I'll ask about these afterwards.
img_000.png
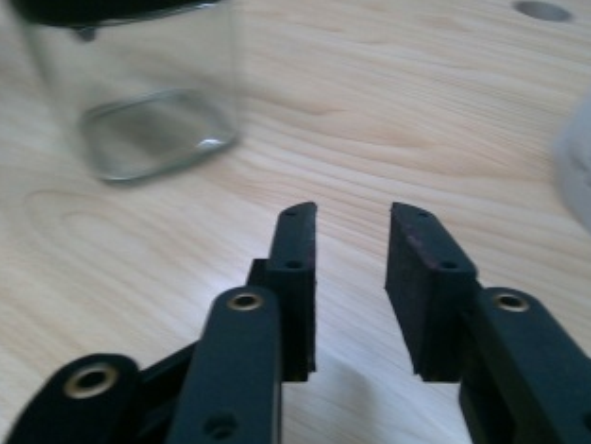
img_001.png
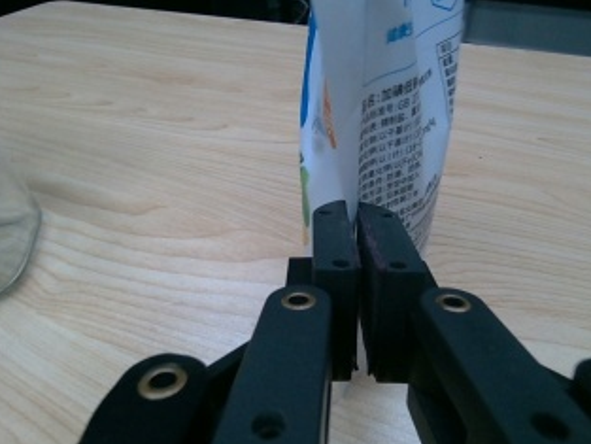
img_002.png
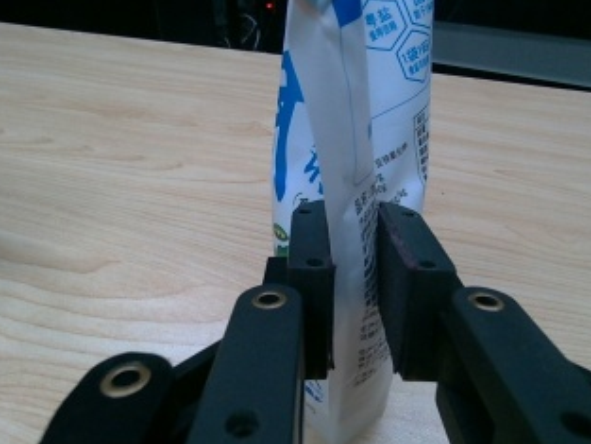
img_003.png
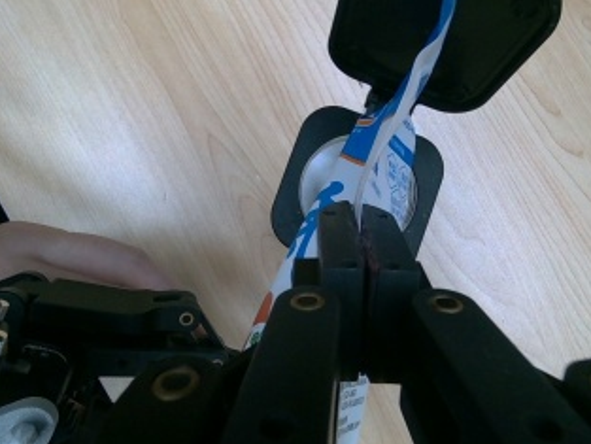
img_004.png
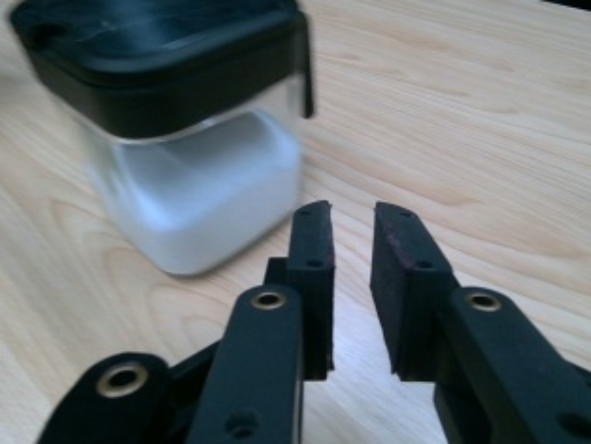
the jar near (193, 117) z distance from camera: 12.2 centimetres
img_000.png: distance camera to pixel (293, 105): 22.3 centimetres
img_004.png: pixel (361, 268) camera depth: 16.5 centimetres
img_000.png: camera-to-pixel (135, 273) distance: 14.6 centimetres
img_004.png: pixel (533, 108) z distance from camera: 25.1 centimetres
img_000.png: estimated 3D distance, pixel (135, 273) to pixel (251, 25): 21.7 centimetres
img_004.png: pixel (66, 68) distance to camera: 11.3 centimetres
